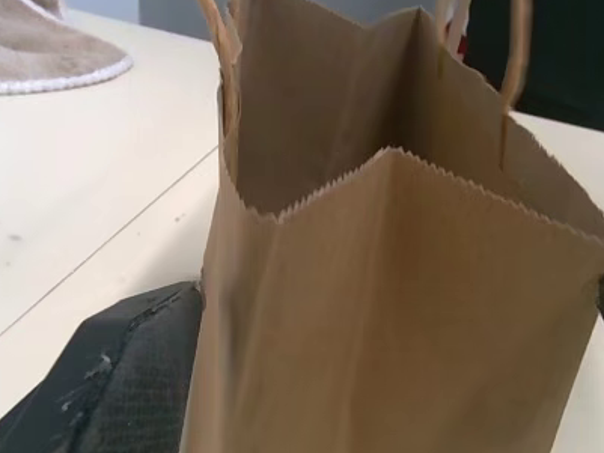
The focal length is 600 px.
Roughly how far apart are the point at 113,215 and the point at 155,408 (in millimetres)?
294

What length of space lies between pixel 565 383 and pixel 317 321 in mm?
49

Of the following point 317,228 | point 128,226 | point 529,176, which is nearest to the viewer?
point 317,228

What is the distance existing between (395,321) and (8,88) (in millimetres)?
463

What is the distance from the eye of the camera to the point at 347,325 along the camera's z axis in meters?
0.12

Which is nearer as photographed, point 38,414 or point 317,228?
point 38,414

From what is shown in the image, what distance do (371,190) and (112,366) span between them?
52 millimetres

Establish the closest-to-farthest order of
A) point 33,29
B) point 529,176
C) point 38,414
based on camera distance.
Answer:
1. point 38,414
2. point 529,176
3. point 33,29

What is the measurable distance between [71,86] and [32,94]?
0.03m

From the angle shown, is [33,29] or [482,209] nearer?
[482,209]

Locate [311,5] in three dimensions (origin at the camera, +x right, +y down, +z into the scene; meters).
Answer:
(0.003, -0.072, 0.196)

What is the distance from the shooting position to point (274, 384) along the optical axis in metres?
0.11

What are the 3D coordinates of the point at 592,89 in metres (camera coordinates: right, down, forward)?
(0.432, -0.205, 0.856)

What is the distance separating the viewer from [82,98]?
0.51 m

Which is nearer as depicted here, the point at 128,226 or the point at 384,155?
the point at 384,155

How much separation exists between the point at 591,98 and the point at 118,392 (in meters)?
0.94

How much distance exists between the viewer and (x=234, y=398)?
0.337 ft

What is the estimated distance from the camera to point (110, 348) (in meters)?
0.07

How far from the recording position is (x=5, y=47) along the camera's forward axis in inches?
21.42

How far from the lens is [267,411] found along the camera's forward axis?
0.363ft

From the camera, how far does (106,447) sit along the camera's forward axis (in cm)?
6.4

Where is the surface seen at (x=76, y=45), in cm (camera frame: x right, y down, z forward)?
(-21.0, -16.9, 58.6)

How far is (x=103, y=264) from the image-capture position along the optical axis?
31.5cm
